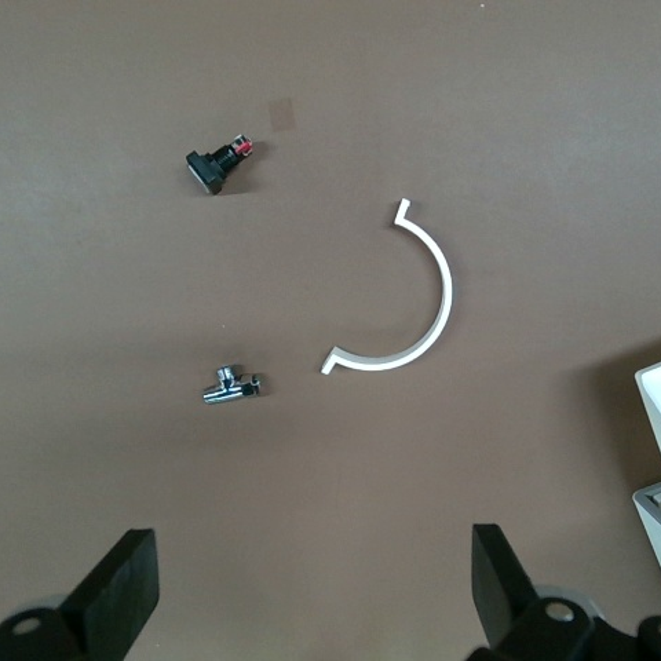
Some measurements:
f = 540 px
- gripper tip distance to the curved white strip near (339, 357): 39 centimetres.
